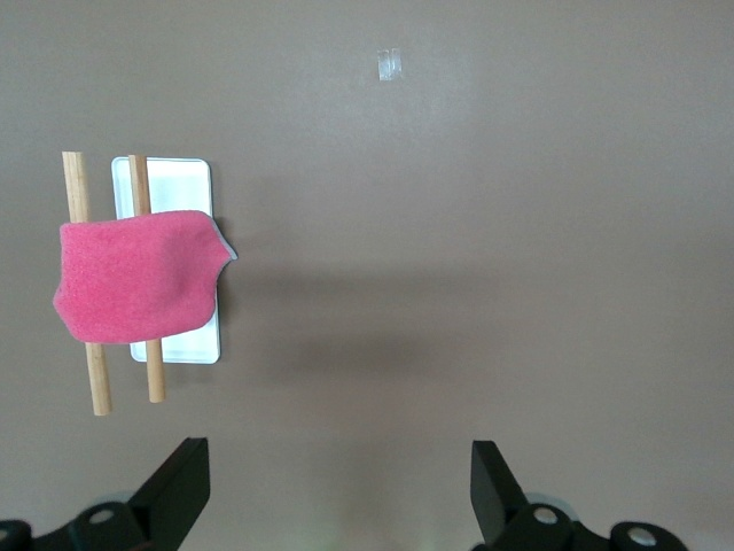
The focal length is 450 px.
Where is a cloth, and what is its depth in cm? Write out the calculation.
Position in the image: (139, 276)
Edges: (58, 287), (221, 269)
Apparent size = √((221 − 58)² + (287 − 269)²) = 164 px
Real size ≈ 15.1 cm
Depth = focal length × real size ÷ apparent size = 450 × 15.1 ÷ 164 = 41.4 cm
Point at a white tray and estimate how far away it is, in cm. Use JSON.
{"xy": [179, 183], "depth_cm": 49.1}
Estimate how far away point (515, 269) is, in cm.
51.6
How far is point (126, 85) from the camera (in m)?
0.470
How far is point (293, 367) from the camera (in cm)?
54.5
